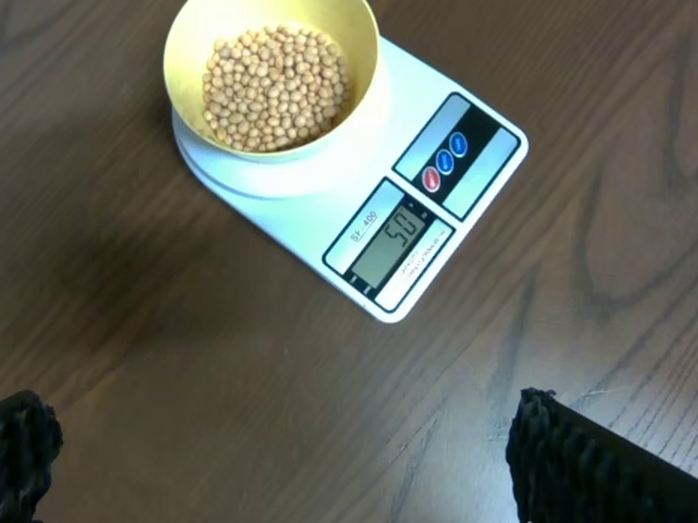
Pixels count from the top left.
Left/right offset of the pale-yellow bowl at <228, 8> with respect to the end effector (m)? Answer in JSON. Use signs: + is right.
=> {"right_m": -0.035}
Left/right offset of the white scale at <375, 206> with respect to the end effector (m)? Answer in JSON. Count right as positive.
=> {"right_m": 0.056}
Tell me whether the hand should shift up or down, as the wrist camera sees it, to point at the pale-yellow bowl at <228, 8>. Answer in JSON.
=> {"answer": "up"}
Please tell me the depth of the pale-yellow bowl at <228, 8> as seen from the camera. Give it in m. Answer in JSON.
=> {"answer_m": 0.291}
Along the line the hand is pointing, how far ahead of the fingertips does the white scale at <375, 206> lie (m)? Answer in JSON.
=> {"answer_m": 0.215}
